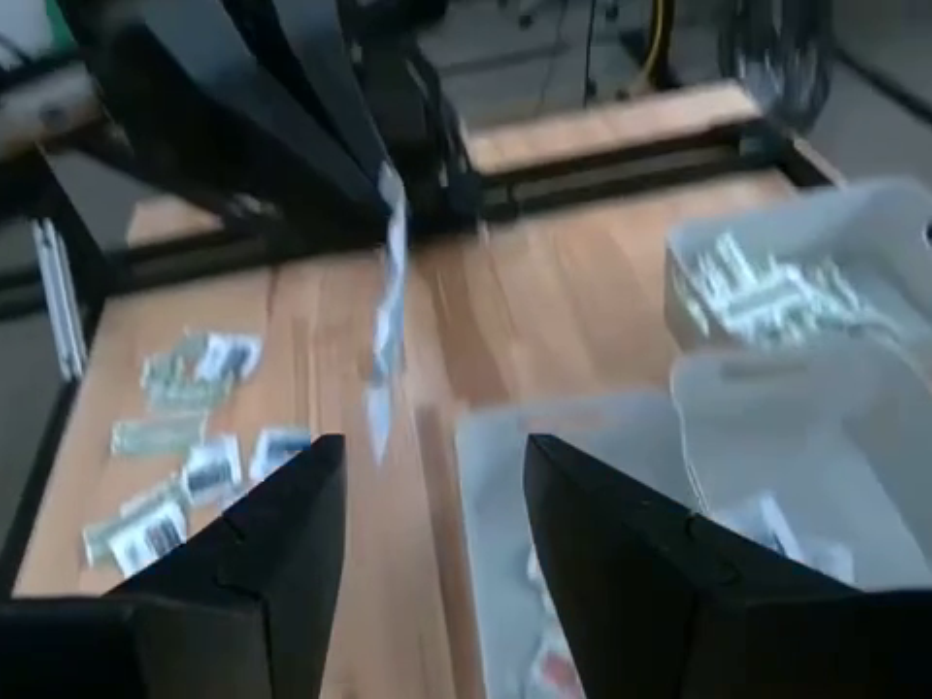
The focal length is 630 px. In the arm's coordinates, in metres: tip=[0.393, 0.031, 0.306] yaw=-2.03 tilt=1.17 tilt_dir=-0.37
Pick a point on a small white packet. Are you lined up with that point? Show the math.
Small white packet: at (210, 468)
Spot straight below the gripper: below the picture
Error right in the picture ~ -0.216 m
Error up in the picture ~ 0.227 m
Picture right, in the arm's axes = (cos(yaw), sin(yaw)) = (cos(-2.03), sin(-2.03)) = (-0.443, -0.896)
Picture up, in the arm's axes = (-sin(yaw), cos(yaw)) = (0.896, -0.443)
Move = error right * picture right + error up * picture up = -0.216 * (-0.443, -0.896) + 0.227 * (0.896, -0.443) = (0.299, 0.093) m
Target = tip + move = (0.393, 0.031) + (0.299, 0.093) = (0.692, 0.124) m
Length of the move = sqrt(0.299**2 + 0.093**2) = 0.313 m
Lined up (within 0.02 m)? 0.313 >= 0.02, so no
